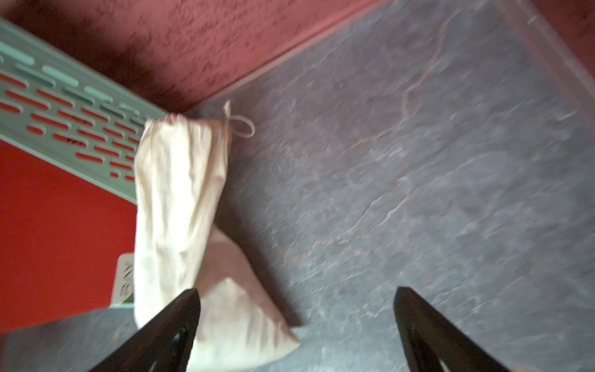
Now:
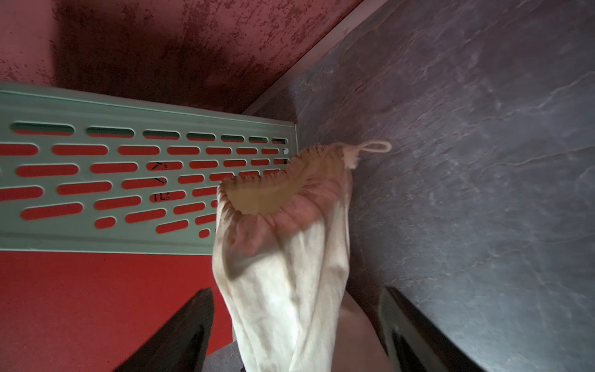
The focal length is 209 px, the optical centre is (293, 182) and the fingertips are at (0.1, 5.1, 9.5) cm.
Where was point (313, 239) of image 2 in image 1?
[205, 137]
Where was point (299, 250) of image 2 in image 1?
[197, 139]
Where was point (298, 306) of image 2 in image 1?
[193, 182]
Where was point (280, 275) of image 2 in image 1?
[185, 152]
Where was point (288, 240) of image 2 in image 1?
[193, 126]
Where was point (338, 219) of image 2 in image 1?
[221, 145]
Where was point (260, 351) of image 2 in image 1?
[159, 226]
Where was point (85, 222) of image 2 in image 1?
[20, 122]
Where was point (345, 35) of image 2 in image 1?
[239, 86]
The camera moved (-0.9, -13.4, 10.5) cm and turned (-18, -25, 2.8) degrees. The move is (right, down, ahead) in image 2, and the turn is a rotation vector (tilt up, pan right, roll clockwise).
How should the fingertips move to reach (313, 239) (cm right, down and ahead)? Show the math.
Same point in image 1: (205, 137)
Lens distortion: small
Without the rotation = (205, 137) rotated by (18, 25, -2.8) degrees = (293, 70)
Parallax in y = 70 − 239 = -169 px
Pixels from centre = 70 − 182 = -112 px
Depth = (focal length × move down − pixels from centre × move ahead) ÷ parallax = (209 × (-13.4) − (-112) × 10.5) ÷ (-169) = (-2800.6 − (-1176)) ÷ (-169) = -1624.6 ÷ (-169) = 9.6 cm
Right of the camera = (x − centre x) × depth ÷ focal length = (313 − 293) × 9.6 ÷ 209 = 0.9 cm
Down from the camera = (y − centre y) × depth ÷ focal length = (239 − 182) × 9.6 ÷ 209 = 2.6 cm
Offset = (right, down, depth) − fingertips = (0.9, 2.6, 9.6) − (0.1, 5.1, 9.5) = (0.8, -2.5, 0.1) cm
Is that point where the fingertips would close? no
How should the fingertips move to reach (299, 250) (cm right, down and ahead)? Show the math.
Same point in image 1: (197, 139)
Lens distortion: small
Without the rotation = (197, 139) rotated by (18, 25, -2.8) degrees = (286, 74)
Parallax in y = 74 − 250 = -176 px
Pixels from centre = 74 − 182 = -108 px
Depth = (focal length × move down − pixels from centre × move ahead) ÷ parallax = (209 × (-13.4) − (-108) × 10.5) ÷ (-176) = (-2800.6 − (-1134)) ÷ (-176) = -1666.6 ÷ (-176) = 9.5 cm
Right of the camera ≈ 0.3 cm
Down from the camera ≈ 2.9 cm
Offset = (right, down, depth) − fingertips = (0.3, 2.9, 9.5) − (0.1, 5.1, 9.5) = (0.2, -2.2, 0.0) cm
Is that point where the fingertips would close? no
